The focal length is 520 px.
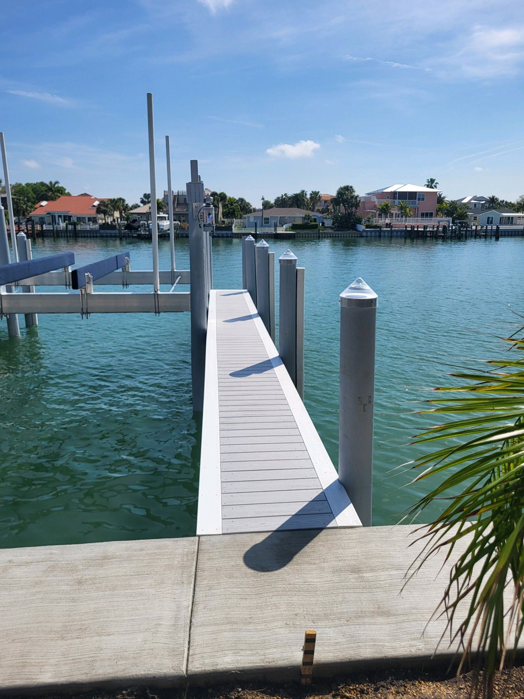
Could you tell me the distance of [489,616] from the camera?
1287mm

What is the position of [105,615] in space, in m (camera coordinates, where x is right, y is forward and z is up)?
(-0.74, 2.45, -1.26)

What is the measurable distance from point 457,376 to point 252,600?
155 centimetres

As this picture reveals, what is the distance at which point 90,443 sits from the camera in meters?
8.17

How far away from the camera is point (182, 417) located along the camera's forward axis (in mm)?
9219

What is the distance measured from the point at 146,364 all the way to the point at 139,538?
7.36 metres

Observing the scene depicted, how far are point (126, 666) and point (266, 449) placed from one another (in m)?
2.37

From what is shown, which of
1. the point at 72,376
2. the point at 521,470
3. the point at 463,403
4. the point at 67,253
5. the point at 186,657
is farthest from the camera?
the point at 67,253

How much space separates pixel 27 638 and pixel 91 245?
237 ft

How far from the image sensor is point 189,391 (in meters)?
10.6

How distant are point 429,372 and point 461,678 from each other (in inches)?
354

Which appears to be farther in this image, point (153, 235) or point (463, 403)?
point (153, 235)

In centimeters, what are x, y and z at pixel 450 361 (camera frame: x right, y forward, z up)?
(437, 1199, -27)

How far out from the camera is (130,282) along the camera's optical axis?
14430mm

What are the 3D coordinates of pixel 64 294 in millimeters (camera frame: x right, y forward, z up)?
(-3776, 9891, 1057)

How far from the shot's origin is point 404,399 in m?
9.79

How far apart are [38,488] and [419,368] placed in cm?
820

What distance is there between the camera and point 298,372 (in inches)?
325

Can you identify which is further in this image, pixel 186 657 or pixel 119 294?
pixel 119 294

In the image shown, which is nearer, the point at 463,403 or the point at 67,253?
the point at 463,403

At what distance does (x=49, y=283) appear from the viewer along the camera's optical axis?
14.2 meters

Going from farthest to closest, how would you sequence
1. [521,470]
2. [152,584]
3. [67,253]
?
1. [67,253]
2. [152,584]
3. [521,470]

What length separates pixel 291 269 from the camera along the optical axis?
7.84 meters
